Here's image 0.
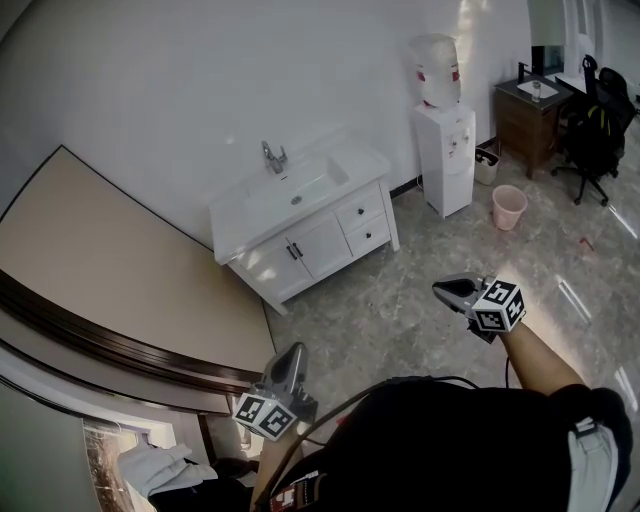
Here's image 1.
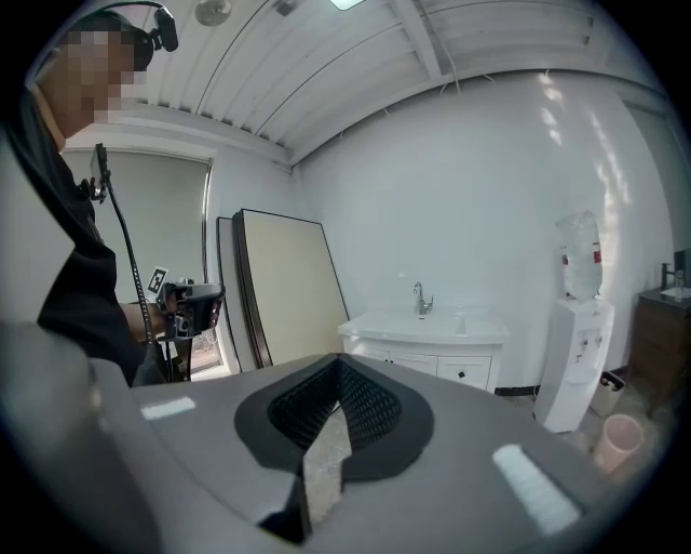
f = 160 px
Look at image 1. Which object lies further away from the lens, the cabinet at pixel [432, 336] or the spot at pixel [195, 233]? the spot at pixel [195, 233]
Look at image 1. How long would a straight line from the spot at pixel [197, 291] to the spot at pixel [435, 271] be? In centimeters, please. 141.1cm
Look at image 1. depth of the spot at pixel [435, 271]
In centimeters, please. 120.0cm
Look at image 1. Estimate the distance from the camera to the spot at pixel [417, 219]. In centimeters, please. 125.3cm
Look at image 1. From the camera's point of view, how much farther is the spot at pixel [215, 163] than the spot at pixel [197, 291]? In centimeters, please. 105.9cm
